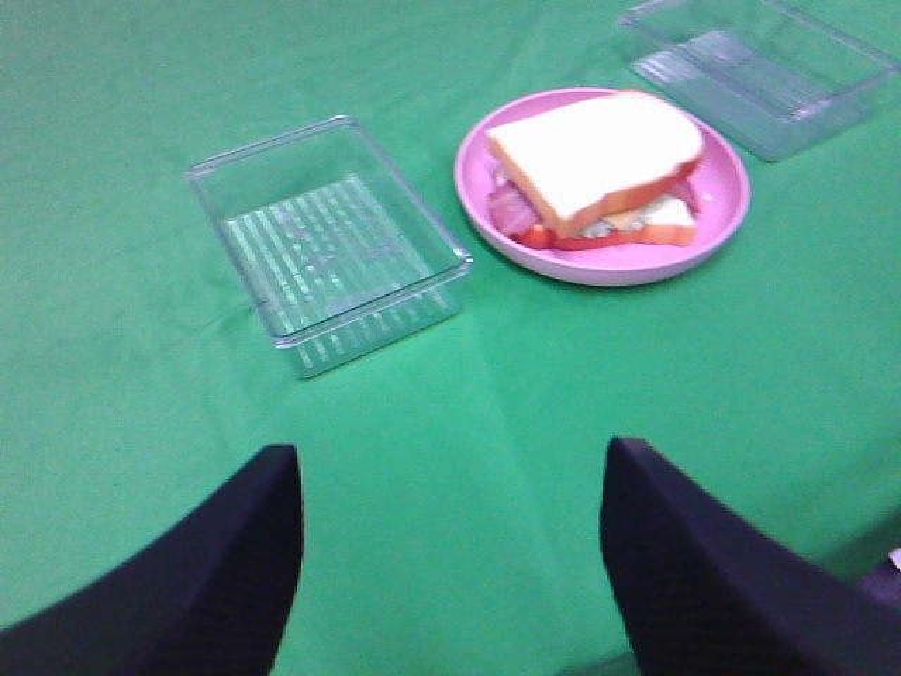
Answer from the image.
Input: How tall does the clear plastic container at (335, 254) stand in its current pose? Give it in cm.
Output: 4.8 centimetres.
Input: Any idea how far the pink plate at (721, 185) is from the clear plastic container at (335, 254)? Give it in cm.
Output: 29.1 centimetres.
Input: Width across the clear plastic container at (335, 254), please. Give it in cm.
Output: 13.7 centimetres.
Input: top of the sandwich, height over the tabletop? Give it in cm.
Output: 5.8 centimetres.
